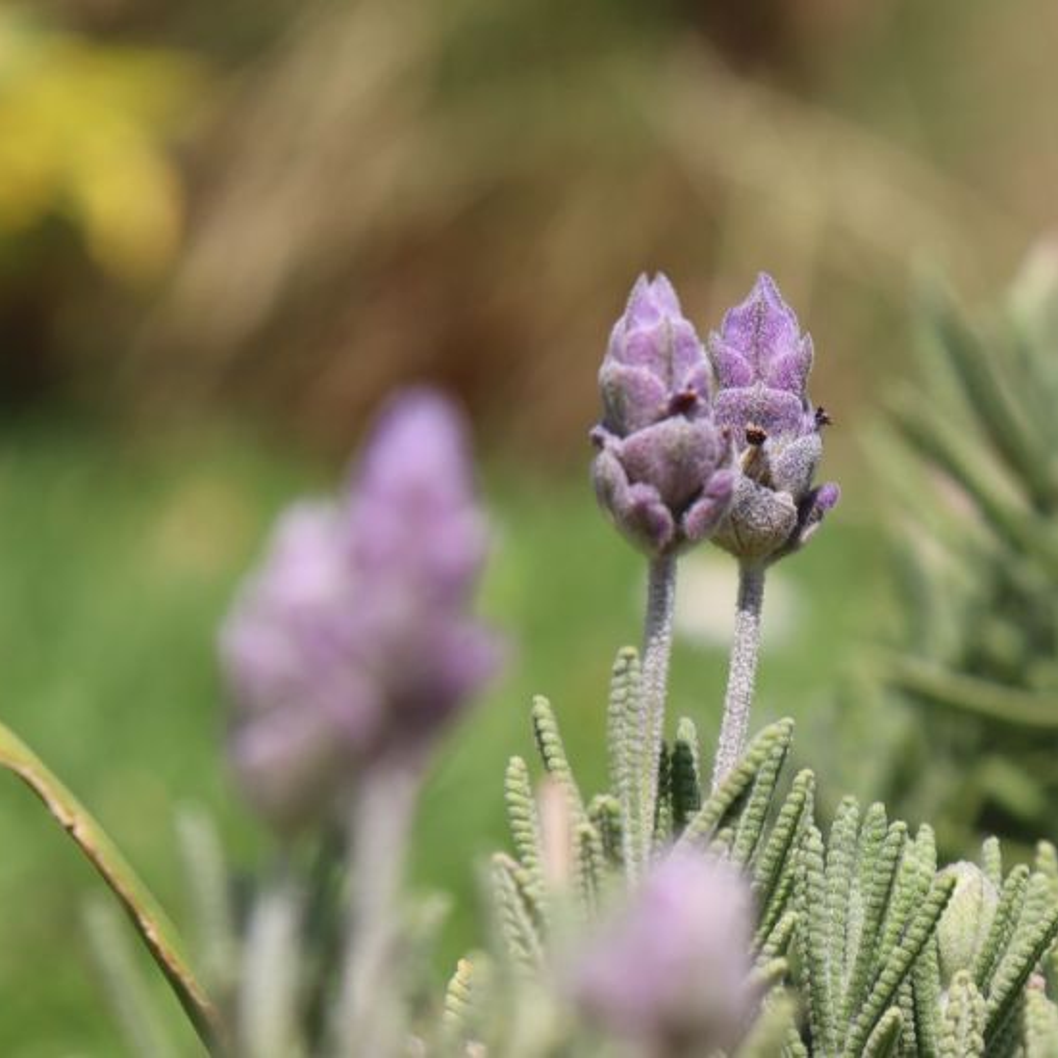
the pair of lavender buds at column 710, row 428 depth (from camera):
28.6 cm
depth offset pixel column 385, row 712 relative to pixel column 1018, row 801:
-20.5 cm
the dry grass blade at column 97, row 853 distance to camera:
30.1 cm
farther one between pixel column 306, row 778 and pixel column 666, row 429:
pixel column 666, row 429
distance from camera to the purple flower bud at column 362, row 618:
22.5 cm
